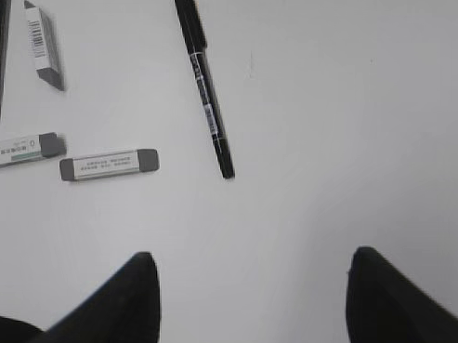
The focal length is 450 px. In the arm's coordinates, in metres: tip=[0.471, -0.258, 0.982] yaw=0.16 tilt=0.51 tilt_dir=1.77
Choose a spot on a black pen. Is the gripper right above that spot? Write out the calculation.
Black pen: pixel (193, 33)
Going straight down, the gripper lands at: (256, 247)
Gap right in the image ≈ -0.043 m
Gap up in the image ≈ 0.150 m
Image right, in the arm's axes = (cos(yaw), sin(yaw)) = (cos(0.16), sin(0.16)) = (0.987, 0.159)
Image up, in the arm's axes = (-sin(yaw), cos(yaw)) = (-0.159, 0.987)
Move = gap right × image right + gap up × image up = -0.043 × (0.987, 0.159) + 0.150 × (-0.159, 0.987) = (-0.066, 0.141) m
Target = tip + move = (0.471, -0.258) + (-0.066, 0.141) = (0.405, -0.117) m
Distance to move = √((-0.066)² + 0.141²) = 0.156 m
Lined up (within 0.02 m)? 0.156 ≥ 0.02, so no
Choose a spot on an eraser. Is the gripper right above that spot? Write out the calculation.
Eraser: pixel (143, 160)
Going straight down, the gripper lands at: (256, 247)
Gap right in the image ≈ -0.077 m
Gap up in the image ≈ 0.061 m
Image right, in the arm's axes = (cos(yaw), sin(yaw)) = (cos(0.16), sin(0.16)) = (0.987, 0.159)
Image up, in the arm's axes = (-sin(yaw), cos(yaw)) = (-0.159, 0.987)
Move = gap right × image right + gap up × image up = -0.077 × (0.987, 0.159) + 0.061 × (-0.159, 0.987) = (-0.086, 0.048) m
Target = tip + move = (0.471, -0.258) + (-0.086, 0.048) = (0.385, -0.210) m
Distance to move = √((-0.086)² + 0.048²) = 0.098 m
Lined up (within 0.02 m)? 0.098 ≥ 0.02, so no
